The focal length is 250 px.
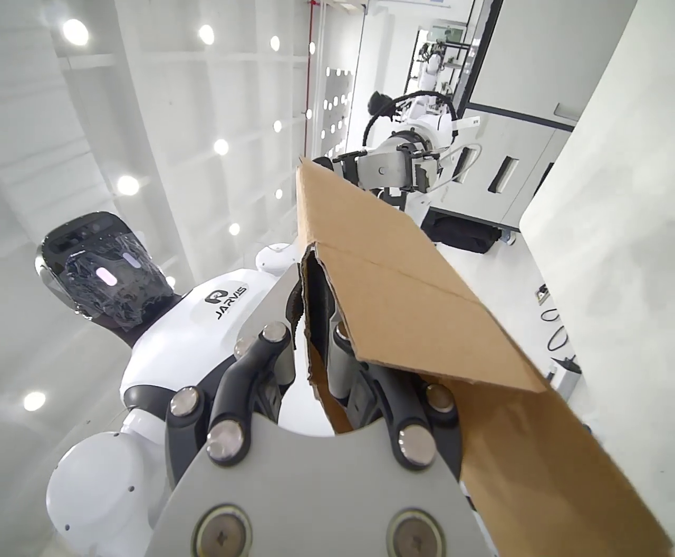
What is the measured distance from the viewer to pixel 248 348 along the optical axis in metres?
0.085

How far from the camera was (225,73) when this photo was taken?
401.1 centimetres

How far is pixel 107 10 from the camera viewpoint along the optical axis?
2.461 meters

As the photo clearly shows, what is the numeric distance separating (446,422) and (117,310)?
1.743 ft

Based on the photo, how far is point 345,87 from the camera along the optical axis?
6151 millimetres

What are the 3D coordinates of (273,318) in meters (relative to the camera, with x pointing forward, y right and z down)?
(0.099, -0.020, 0.019)

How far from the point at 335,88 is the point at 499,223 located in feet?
22.438

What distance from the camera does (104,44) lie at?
264.7 cm

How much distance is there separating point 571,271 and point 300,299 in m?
0.501

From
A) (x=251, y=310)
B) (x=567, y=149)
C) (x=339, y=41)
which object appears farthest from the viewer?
(x=339, y=41)

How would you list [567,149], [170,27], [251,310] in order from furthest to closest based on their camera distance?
[170,27]
[567,149]
[251,310]

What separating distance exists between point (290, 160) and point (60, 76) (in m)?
4.135

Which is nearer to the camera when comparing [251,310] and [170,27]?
[251,310]

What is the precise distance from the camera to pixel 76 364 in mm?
3352

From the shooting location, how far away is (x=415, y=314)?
0.301 feet

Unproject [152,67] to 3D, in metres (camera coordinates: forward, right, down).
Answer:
(3.056, -2.150, -2.602)

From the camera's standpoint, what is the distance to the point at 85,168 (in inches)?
106.48

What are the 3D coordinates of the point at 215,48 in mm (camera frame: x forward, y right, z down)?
(3762, -1655, -3469)

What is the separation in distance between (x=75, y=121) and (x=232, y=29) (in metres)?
2.966

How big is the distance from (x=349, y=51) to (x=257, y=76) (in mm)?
2687

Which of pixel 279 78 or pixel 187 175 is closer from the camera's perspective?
pixel 187 175

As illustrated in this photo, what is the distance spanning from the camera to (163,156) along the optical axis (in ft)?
11.424

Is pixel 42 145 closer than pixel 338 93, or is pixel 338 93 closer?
pixel 42 145
